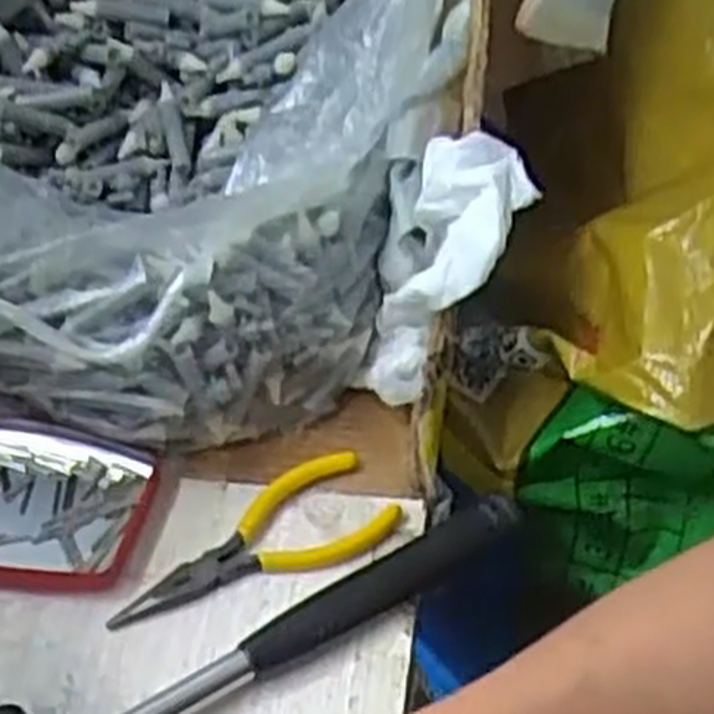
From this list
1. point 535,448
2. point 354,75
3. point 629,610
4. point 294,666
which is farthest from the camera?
point 535,448

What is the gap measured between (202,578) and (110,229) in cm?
14.6

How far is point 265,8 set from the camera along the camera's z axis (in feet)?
1.893

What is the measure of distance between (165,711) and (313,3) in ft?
1.198

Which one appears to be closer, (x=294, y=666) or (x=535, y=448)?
(x=294, y=666)

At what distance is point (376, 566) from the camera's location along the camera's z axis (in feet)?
1.471

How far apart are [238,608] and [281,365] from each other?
108mm

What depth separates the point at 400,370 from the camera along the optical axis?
49.6 cm

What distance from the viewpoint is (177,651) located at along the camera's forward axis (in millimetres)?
424

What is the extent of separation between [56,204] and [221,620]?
0.612 feet

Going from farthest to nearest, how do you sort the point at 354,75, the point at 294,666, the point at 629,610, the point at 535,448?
the point at 535,448 → the point at 354,75 → the point at 294,666 → the point at 629,610

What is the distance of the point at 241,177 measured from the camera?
498mm

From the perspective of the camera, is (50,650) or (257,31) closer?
(50,650)

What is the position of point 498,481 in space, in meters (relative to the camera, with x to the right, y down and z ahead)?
(0.067, 0.060, 0.548)

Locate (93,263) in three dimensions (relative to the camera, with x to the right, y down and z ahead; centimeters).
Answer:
(-10.9, -3.9, 46.0)

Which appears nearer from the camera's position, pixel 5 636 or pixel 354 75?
pixel 5 636

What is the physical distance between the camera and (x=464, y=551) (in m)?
0.459

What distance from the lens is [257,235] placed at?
1.561 feet

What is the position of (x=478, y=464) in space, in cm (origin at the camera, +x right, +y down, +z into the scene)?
(5.8, 5.3, 54.9)

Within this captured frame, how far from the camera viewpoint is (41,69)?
0.573 meters

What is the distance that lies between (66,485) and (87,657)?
9.2cm

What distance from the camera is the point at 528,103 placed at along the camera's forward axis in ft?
2.237

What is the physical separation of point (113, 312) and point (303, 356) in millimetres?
85
